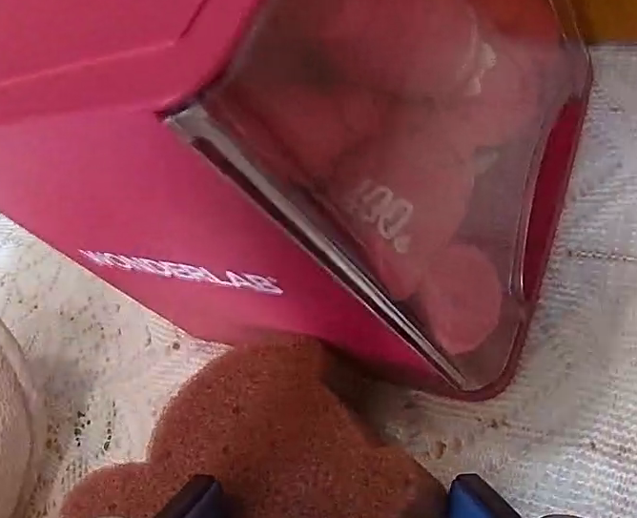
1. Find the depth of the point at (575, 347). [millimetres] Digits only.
142
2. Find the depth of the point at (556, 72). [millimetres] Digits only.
161
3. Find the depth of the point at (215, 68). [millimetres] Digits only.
83
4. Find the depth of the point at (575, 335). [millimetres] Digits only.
144
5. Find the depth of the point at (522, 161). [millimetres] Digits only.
150
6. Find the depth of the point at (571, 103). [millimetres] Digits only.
169
